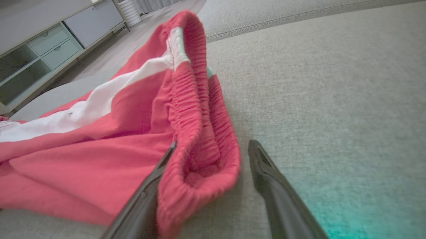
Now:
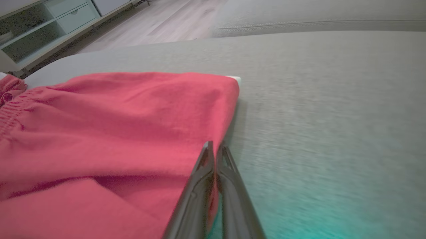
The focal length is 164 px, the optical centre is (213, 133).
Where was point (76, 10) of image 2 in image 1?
[59, 47]
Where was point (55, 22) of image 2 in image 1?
[40, 60]
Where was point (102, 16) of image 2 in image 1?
[85, 48]
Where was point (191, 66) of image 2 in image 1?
hidden
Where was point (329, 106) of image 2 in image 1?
[279, 89]
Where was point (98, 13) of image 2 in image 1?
[80, 46]
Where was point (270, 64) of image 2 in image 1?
[227, 62]
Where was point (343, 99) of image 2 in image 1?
[292, 80]
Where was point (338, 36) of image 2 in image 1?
[291, 26]
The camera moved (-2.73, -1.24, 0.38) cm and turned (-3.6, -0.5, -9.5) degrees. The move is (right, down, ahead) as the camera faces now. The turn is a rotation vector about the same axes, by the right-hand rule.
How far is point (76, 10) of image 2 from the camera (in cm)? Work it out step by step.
In image 1: (59, 47)
Lens distortion: too large to triangulate
Depth by eye ≈ 154.5 cm
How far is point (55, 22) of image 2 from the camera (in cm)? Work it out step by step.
In image 1: (40, 60)
Lens distortion: too large to triangulate
Depth by eye ≈ 142.4 cm
